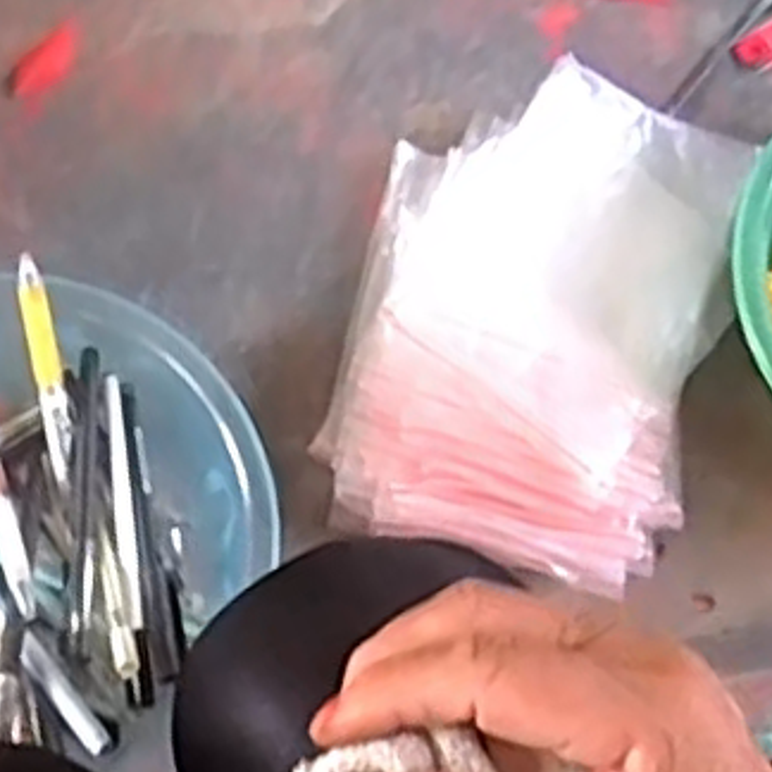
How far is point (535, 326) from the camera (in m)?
0.61
